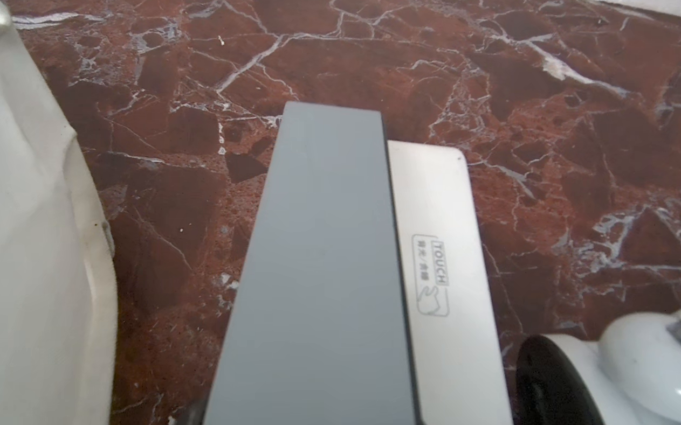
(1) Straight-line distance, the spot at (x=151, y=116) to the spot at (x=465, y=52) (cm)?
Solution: 26 centimeters
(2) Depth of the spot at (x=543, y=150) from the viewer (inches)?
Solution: 11 inches
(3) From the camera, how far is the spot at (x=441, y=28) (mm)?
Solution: 333 millimeters
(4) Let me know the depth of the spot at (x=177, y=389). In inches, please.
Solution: 7 inches
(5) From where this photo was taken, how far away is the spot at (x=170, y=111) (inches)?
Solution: 10 inches
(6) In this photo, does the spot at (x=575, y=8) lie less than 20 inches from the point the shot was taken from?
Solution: yes
